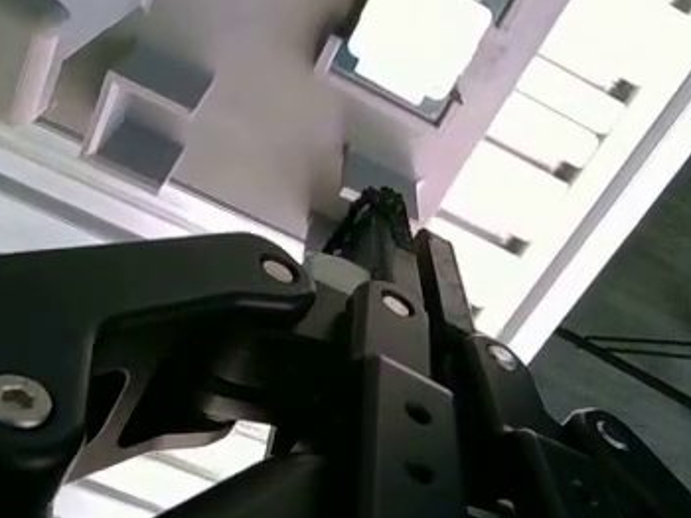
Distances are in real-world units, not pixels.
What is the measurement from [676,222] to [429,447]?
1.296 meters

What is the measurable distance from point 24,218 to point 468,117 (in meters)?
0.203

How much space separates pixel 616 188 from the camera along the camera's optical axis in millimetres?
342

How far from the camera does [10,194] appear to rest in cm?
35.3

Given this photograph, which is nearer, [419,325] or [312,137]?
[419,325]

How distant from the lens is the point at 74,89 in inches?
12.91

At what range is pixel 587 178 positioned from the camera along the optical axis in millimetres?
340

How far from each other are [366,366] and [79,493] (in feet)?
1.276

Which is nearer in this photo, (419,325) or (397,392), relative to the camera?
(397,392)

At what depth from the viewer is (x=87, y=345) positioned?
8.5 cm

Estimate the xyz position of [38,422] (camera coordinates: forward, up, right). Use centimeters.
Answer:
(7.3, -1.5, -2.9)

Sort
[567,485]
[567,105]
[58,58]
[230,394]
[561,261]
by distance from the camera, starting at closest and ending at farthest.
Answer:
[567,485]
[230,394]
[58,58]
[567,105]
[561,261]

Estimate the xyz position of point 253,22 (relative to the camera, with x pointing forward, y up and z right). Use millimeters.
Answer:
(308, 91, -35)

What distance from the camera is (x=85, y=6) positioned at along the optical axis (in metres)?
0.227

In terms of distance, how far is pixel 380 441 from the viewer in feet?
0.283

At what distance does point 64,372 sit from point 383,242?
0.089 m

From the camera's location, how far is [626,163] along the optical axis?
33.7cm

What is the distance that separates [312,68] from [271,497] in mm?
255

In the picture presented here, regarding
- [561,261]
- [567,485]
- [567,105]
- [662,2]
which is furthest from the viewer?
[561,261]

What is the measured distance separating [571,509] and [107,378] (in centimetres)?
5.9

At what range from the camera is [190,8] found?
305mm

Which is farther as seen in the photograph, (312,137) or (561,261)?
(561,261)

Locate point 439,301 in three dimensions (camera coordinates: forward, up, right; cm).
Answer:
(14.2, -0.8, 1.7)
